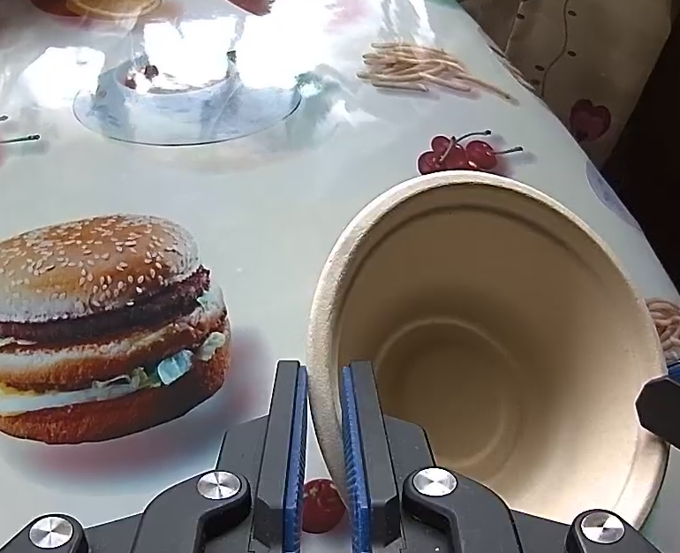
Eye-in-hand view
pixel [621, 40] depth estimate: 42 centimeters
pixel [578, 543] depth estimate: 7 centimeters
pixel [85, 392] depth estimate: 16 centimeters
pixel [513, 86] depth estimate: 31 centimeters
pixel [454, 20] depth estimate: 34 centimeters
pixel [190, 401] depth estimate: 17 centimeters
